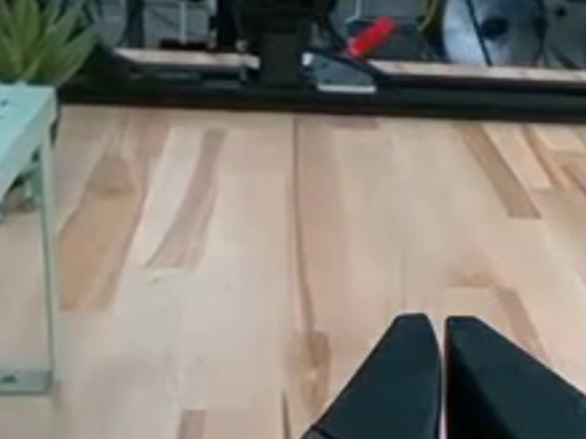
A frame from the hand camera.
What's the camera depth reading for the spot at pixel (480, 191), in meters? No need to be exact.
About 0.62 metres.
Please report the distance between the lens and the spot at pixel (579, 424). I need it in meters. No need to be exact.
About 0.07 metres.
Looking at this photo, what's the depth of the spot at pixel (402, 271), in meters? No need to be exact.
About 0.50 metres.
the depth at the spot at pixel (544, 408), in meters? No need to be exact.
About 0.08 metres.
